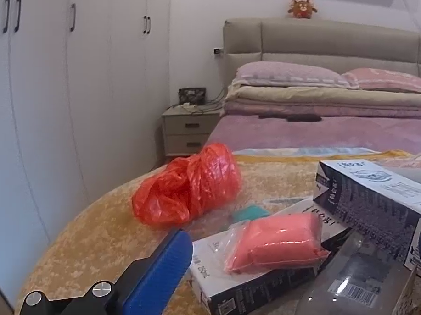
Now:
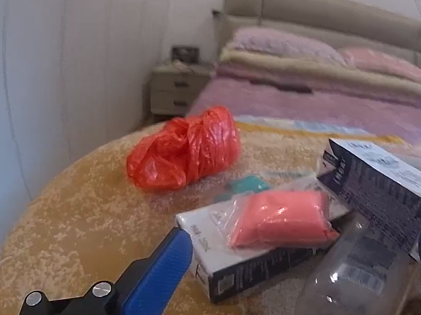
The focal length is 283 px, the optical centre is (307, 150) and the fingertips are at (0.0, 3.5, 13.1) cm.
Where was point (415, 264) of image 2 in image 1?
[410, 274]
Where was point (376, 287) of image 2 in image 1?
[369, 301]
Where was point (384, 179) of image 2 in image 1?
[372, 194]
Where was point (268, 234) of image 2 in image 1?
[261, 258]
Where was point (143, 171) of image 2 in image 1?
[148, 210]
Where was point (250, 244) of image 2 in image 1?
[246, 268]
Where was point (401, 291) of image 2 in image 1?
[395, 303]
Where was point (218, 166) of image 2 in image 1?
[220, 199]
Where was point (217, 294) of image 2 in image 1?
out of view
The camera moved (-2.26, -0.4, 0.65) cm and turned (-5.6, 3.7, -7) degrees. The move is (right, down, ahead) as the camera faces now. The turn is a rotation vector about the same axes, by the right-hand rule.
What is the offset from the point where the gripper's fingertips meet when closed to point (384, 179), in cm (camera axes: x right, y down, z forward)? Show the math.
Match in image 1: (372, 194)
Lens distortion: small
Corrected for the turn = (372, 194) rotated by (5.6, -3.7, 7) degrees = (348, 172)
Parallax in x = 348 - 384 = -36 px
Pixels from centre = 348 - 307 = 41 px
Depth = (focal length * move right - pixels from centre * move ahead) / parallax = (283 * (-2.26) - 41 * 0.65) / (-36) = (-639.58 - 26.65) / (-36) = -666.23 / (-36) = 18.5 cm
Right of the camera ≈ 5.3 cm
Down from the camera ≈ 1.9 cm
From the fingertips = (right, down, depth) - fingertips = (5.3, 1.9, 18.5) - (0.0, 3.5, 13.1) = (5.3, -1.6, 5.4) cm
Between the fingers? no
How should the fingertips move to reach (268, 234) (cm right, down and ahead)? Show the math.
Match in image 1: (261, 258)
Lens distortion: small
Corrected for the turn = (261, 258) rotated by (5.6, -3.7, 7) degrees = (233, 221)
Parallax in x = 233 - 268 = -35 px
Pixels from centre = 233 - 307 = -74 px
Depth = (focal length * move right - pixels from centre * move ahead) / parallax = (283 * (-2.26) - (-74) * 0.65) / (-35) = (-639.58 - (-48.1)) / (-35) = -591.48 / (-35) = 16.9 cm
Right of the camera ≈ -2.4 cm
Down from the camera ≈ 5.2 cm
From the fingertips = (right, down, depth) - fingertips = (-2.4, 5.2, 16.9) - (0.0, 3.5, 13.1) = (-2.4, 1.7, 3.8) cm
Between the fingers? no
